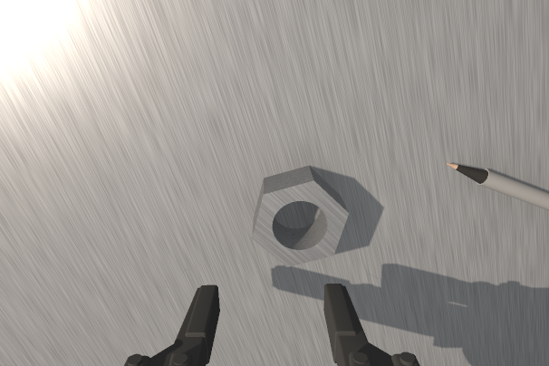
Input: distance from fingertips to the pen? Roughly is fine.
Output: 5 inches
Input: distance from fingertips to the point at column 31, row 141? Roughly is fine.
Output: 5 inches
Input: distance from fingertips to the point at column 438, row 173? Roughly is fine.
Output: 4 inches
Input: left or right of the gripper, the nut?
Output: right
